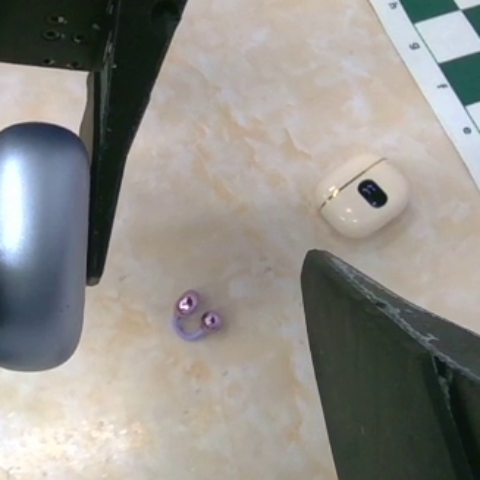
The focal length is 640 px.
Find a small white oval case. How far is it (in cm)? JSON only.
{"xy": [361, 193], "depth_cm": 37.6}
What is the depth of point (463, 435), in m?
0.07
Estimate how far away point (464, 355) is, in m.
0.09
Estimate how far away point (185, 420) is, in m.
0.35
